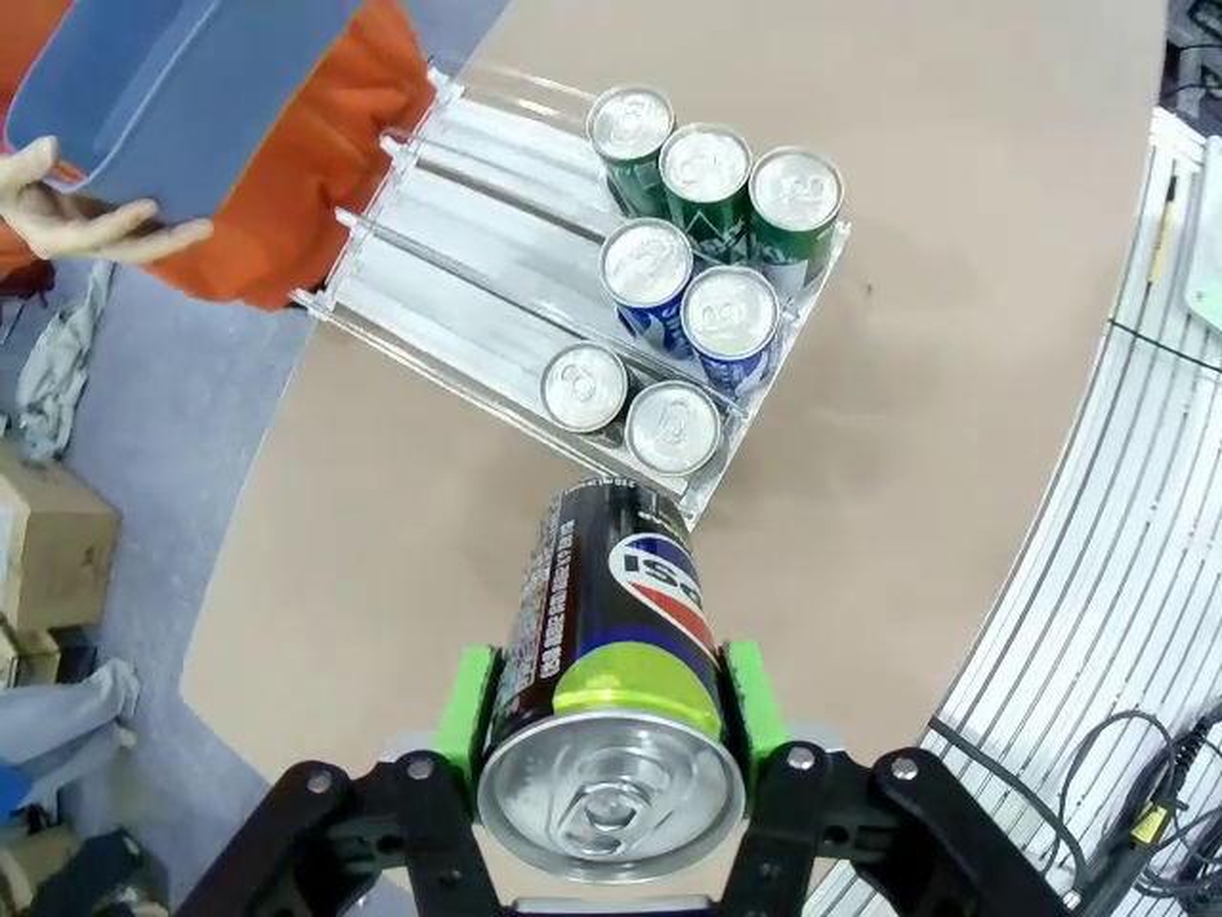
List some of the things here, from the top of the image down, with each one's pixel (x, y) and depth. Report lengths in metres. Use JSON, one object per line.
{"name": "green beverage can", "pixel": [627, 127], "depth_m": 0.369}
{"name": "green beverage can", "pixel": [705, 169], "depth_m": 0.357}
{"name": "green beverage can", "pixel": [797, 195], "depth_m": 0.345}
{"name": "blue beverage can", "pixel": [646, 266], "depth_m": 0.360}
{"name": "blue beverage can", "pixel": [730, 316], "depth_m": 0.350}
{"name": "cardboard box", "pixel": [58, 537], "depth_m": 1.469}
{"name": "green beverage can", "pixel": [610, 759], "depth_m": 0.107}

